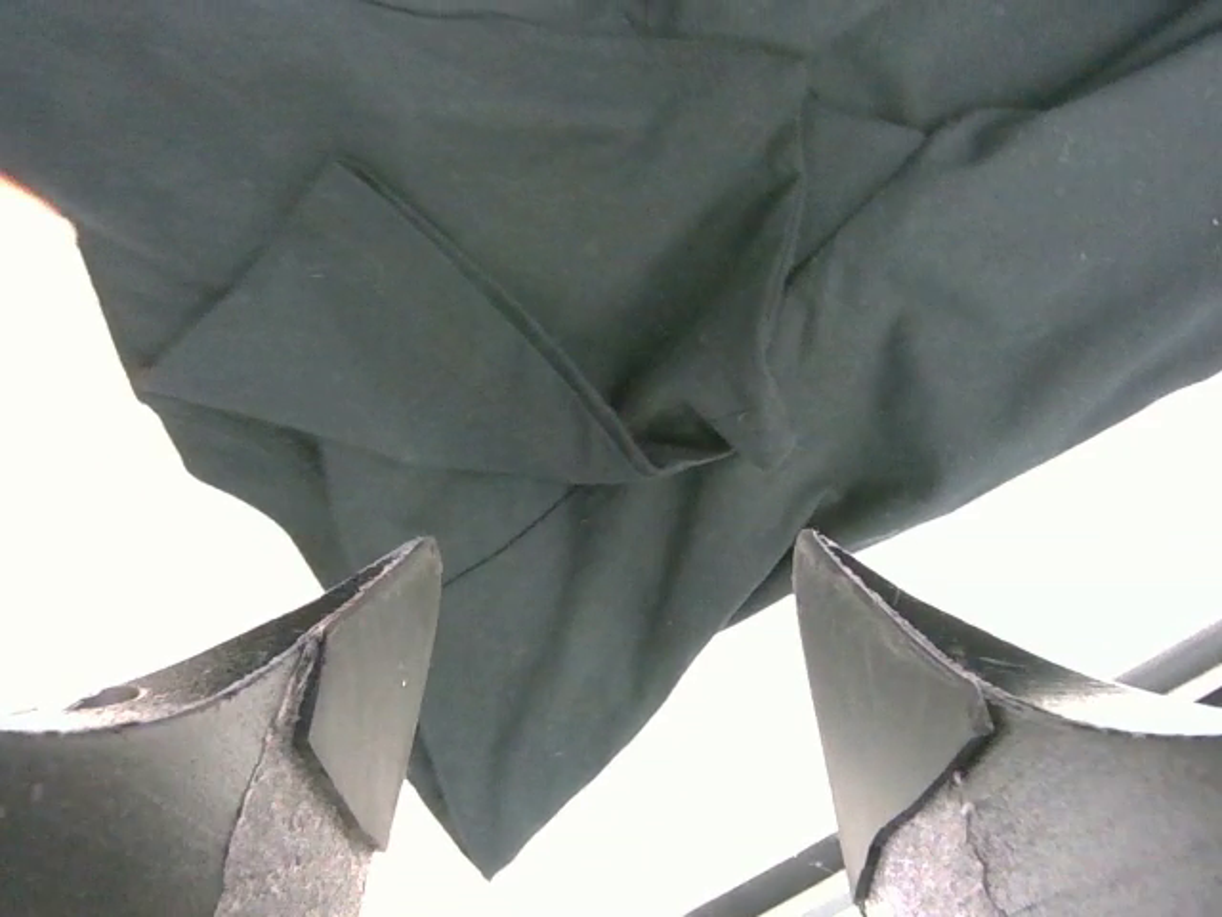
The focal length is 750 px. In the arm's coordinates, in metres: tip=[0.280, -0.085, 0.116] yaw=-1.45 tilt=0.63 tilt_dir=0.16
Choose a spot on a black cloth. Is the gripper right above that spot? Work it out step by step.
Black cloth: at (604, 295)
Where the gripper would land: (623, 462)
Error right in the image ≈ -0.005 m
Error up in the image ≈ 0.047 m
Image right, in the arm's axes = (cos(yaw), sin(yaw)) = (cos(-1.45), sin(-1.45)) = (0.121, -0.993)
Image up, in the arm's axes = (-sin(yaw), cos(yaw)) = (0.993, 0.121)
Move = error right × image right + error up × image up = -0.005 × (0.121, -0.993) + 0.047 × (0.993, 0.121) = (0.046, 0.011) m
New position = tip + move = (0.280, -0.085) + (0.046, 0.011) = (0.326, -0.074) m
Distance to move = √(0.046² + 0.011²) = 0.047 m
Lined up (within 0.02 m)? 0.047 ≥ 0.02, so no
